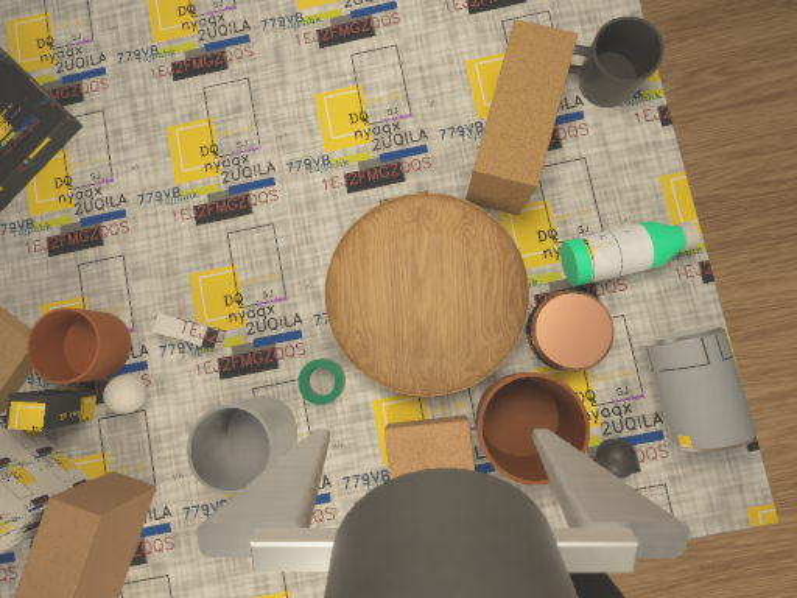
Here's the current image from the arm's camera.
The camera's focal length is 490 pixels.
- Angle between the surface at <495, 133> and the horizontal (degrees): 0
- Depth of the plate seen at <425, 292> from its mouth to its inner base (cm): 2.7
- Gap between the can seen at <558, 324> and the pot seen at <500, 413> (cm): 1.6
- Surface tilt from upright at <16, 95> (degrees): 90
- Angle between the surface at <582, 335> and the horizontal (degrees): 0
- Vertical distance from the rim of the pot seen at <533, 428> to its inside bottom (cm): 7.4
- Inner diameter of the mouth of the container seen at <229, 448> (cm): 7.6
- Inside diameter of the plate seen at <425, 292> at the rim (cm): 21.7
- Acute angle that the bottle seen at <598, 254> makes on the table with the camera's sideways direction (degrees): 13
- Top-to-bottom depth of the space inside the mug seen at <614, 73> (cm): 5.4
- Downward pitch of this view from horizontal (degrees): 84
